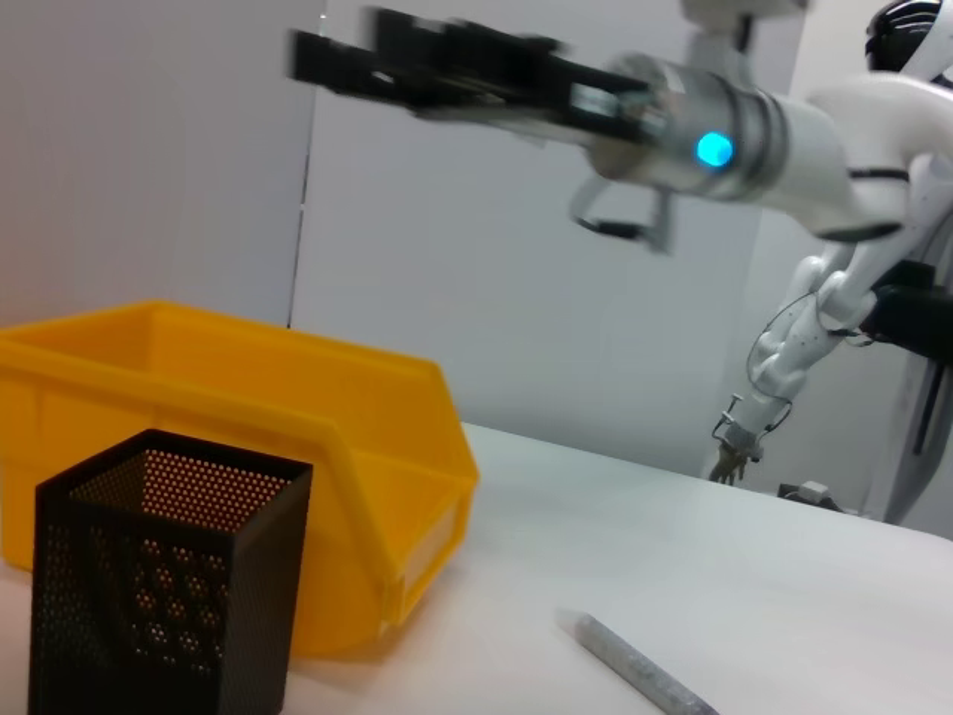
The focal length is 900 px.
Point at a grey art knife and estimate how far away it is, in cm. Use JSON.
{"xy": [641, 672], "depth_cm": 44.0}
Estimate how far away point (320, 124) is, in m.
0.817
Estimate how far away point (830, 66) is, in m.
2.271
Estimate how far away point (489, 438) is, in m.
0.783
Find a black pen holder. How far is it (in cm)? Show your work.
Position in the image: (166, 598)
Endpoints: (33, 570), (298, 579)
Apparent size = √((298 − 33)² + (579 − 570)²) = 265 px
Actual size ≈ 9.6 cm
Depth = focal length × actual size / apparent size = 900 × 9.6 / 265 = 32.6 cm
